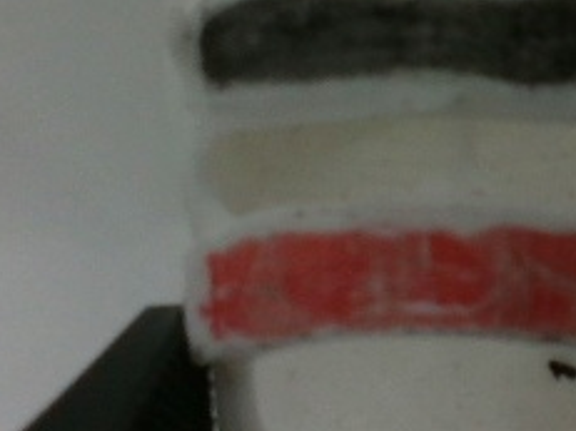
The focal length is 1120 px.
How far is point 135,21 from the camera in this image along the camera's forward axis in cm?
12.3

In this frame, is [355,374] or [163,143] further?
[163,143]

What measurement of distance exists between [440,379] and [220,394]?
2.1 centimetres

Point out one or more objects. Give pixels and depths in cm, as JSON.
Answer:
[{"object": "shoe", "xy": [430, 173], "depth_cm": 8.9}]

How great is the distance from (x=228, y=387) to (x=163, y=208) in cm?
3.8

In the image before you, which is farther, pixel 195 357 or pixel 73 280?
pixel 73 280

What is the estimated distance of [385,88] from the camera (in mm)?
89

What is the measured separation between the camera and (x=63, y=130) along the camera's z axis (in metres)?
0.129

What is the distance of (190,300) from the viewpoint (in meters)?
0.100

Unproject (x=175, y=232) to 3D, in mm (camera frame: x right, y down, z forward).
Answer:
(-13, 2, 131)

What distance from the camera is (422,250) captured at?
8.7 cm

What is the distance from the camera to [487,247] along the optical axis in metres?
0.087

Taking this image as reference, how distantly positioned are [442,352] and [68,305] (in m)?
0.061

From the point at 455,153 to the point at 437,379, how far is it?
0.018 m

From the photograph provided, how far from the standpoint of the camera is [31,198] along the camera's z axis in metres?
0.132

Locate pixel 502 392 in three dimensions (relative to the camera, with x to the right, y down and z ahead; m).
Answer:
(0.017, 0.014, 0.089)

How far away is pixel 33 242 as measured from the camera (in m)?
0.134

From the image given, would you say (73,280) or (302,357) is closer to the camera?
(302,357)
